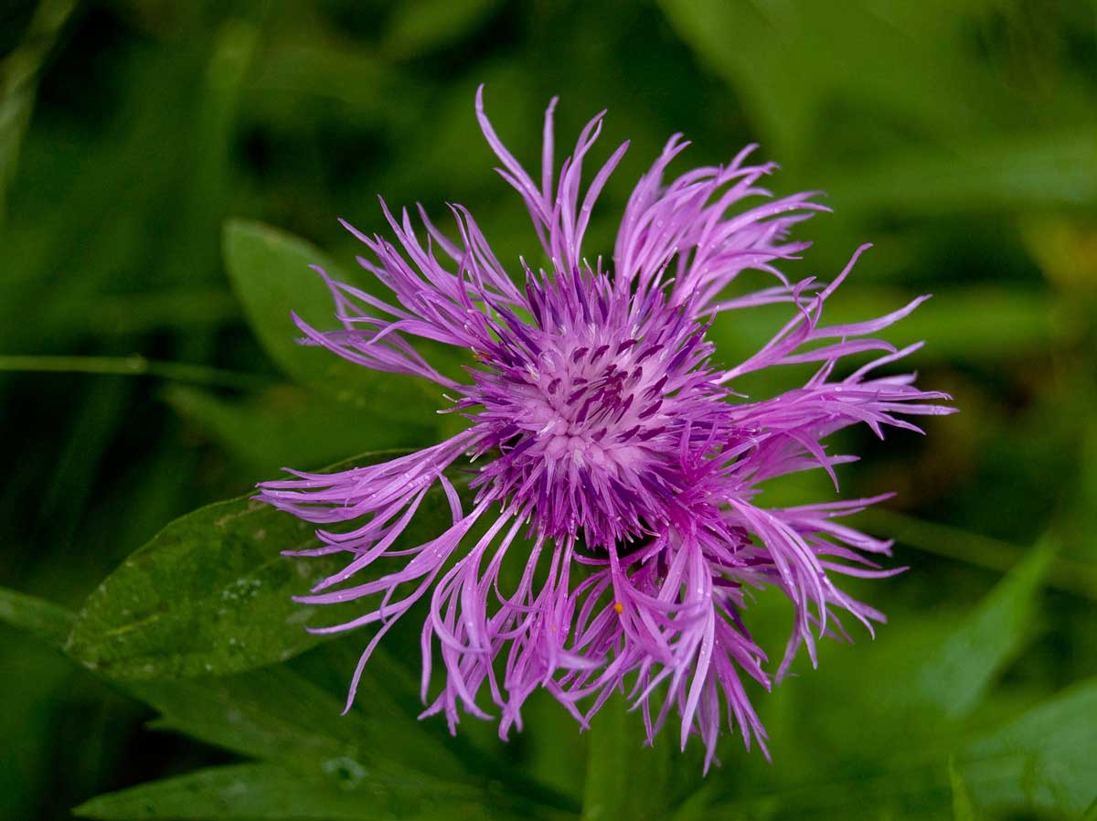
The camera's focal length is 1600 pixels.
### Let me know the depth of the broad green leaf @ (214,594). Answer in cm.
Maybe 12.4 centimeters.

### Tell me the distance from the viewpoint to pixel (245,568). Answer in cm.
I'd estimate 12.5 centimeters.

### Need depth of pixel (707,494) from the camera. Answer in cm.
Depth: 12.5 centimeters.

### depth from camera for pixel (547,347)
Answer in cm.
Around 12.8 centimeters.

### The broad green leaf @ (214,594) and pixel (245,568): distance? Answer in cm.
approx 0.3 centimeters

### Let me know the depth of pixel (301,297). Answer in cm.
I'd estimate 14.1 centimeters.

